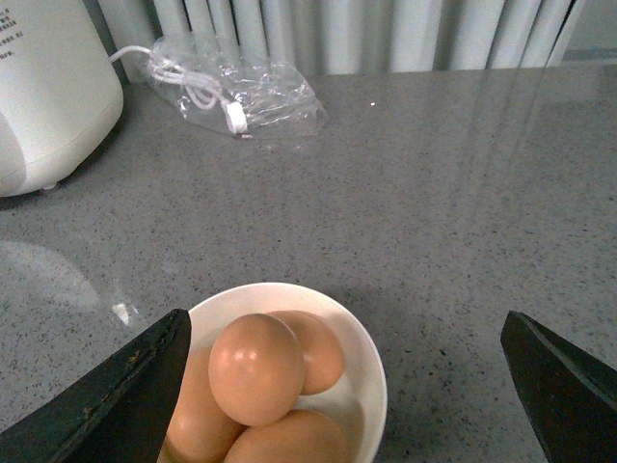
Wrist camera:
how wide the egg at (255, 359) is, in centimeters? Roughly 4.0 centimeters.
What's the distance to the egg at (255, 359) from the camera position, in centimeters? Roughly 15.4 centimeters.
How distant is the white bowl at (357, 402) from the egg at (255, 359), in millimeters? Roughly 73 millimeters.
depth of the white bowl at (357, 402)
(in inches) Roughly 7.8 inches.
